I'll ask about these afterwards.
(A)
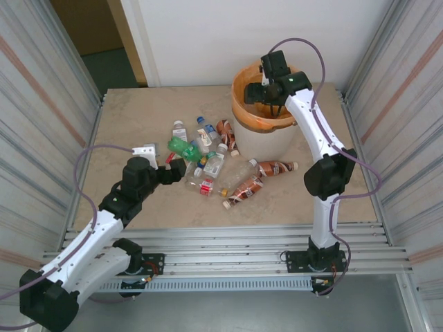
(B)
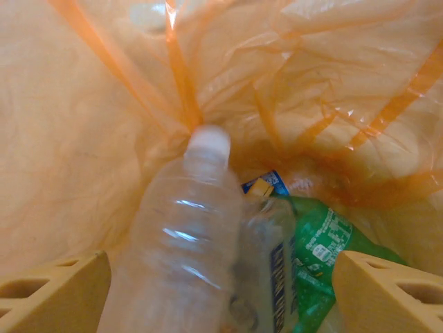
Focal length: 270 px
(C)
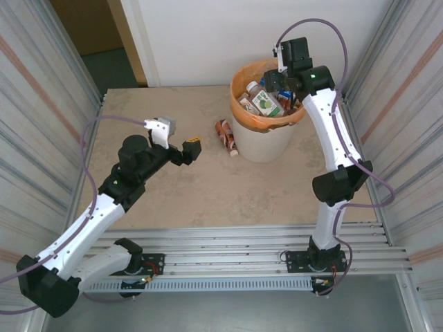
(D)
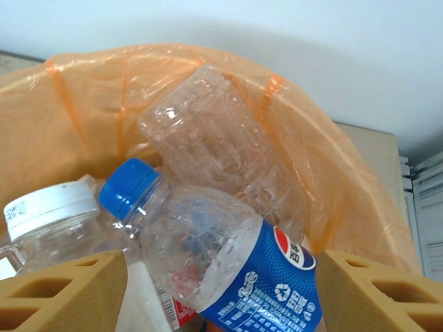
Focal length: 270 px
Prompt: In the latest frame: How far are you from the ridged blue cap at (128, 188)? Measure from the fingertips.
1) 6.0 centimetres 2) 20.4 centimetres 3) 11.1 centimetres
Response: 1

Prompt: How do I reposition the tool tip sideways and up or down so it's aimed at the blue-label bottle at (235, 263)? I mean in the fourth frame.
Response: 0.6 centimetres to the right, then 1.8 centimetres down

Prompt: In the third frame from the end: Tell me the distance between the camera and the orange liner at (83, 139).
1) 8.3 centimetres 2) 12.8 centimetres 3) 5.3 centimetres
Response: 2

